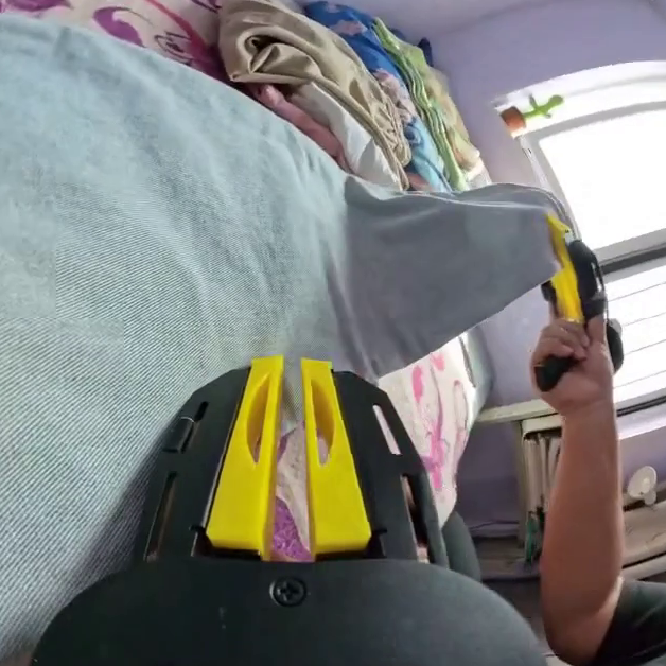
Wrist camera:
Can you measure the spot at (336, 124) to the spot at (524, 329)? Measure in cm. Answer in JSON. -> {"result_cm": 125.6}
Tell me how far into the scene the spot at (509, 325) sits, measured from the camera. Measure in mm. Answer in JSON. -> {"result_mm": 1285}
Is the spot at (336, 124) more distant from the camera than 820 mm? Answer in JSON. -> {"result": false}
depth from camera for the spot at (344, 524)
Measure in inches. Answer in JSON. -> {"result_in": 2.4}
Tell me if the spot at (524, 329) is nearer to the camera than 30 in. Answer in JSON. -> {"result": false}
